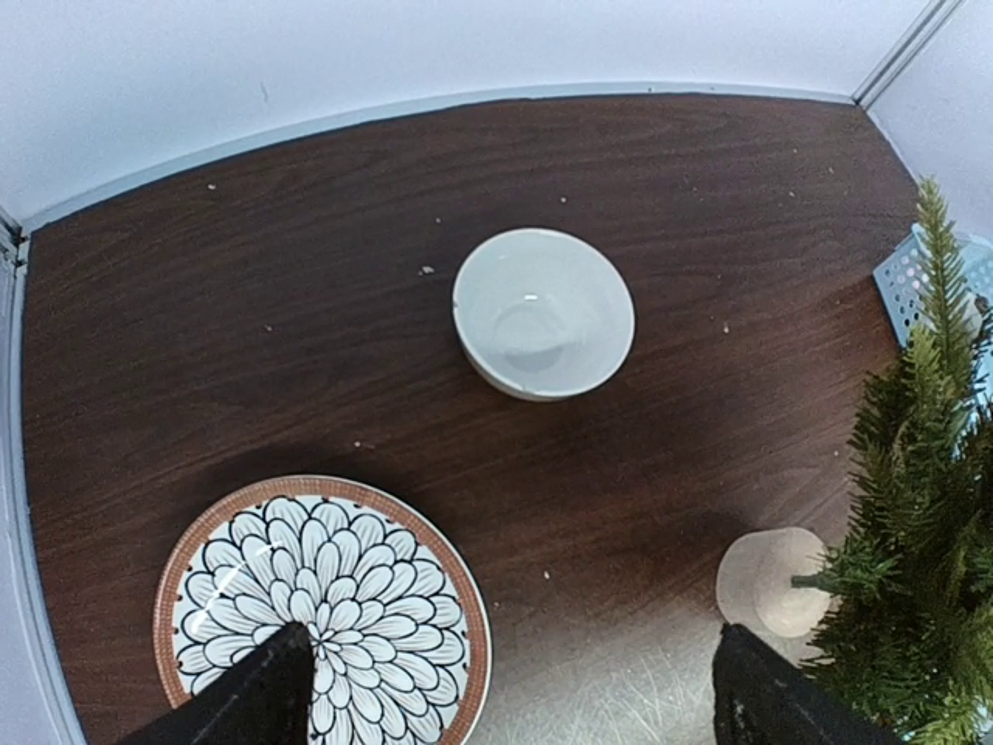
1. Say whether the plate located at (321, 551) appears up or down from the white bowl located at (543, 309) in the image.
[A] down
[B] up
[A]
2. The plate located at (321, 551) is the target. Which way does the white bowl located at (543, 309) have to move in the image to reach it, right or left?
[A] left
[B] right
[A]
